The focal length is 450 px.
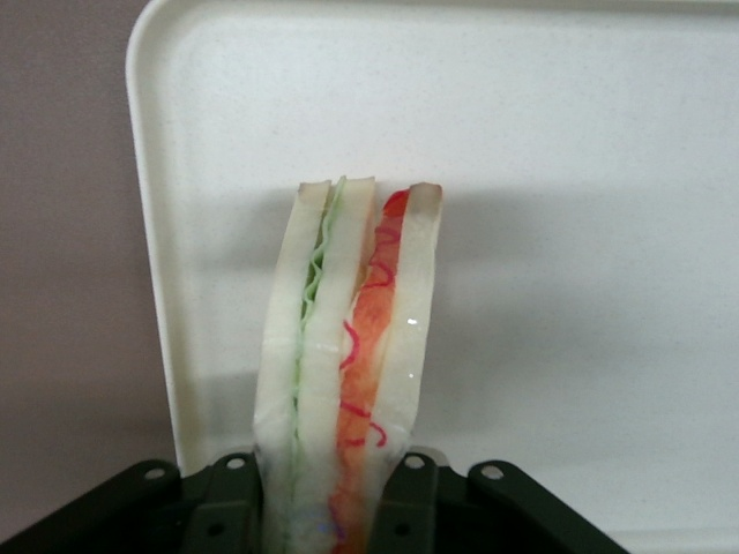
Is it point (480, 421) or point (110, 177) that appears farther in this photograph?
point (480, 421)

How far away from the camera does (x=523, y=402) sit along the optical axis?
213 mm

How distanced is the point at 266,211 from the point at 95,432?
0.133 meters

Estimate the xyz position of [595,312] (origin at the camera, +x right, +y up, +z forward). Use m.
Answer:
(0.100, -0.013, 0.201)

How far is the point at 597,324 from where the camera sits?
0.666 feet

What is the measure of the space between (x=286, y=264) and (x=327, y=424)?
1.92 inches

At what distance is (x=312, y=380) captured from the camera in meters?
0.113

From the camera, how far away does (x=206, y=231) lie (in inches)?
7.07

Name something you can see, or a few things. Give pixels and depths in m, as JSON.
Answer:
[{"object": "sandwich", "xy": [346, 346], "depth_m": 0.116}]

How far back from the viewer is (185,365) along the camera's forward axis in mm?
193

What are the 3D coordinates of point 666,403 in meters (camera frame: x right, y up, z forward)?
(0.144, -0.059, 0.218)

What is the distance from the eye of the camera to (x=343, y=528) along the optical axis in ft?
0.284

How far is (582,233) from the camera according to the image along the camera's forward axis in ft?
0.622

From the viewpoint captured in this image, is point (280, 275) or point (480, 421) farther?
point (480, 421)

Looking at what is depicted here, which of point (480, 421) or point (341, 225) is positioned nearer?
point (341, 225)

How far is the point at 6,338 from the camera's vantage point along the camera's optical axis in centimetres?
19.0

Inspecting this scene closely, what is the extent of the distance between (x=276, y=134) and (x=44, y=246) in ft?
0.346

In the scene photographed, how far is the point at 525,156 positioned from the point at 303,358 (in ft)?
0.403
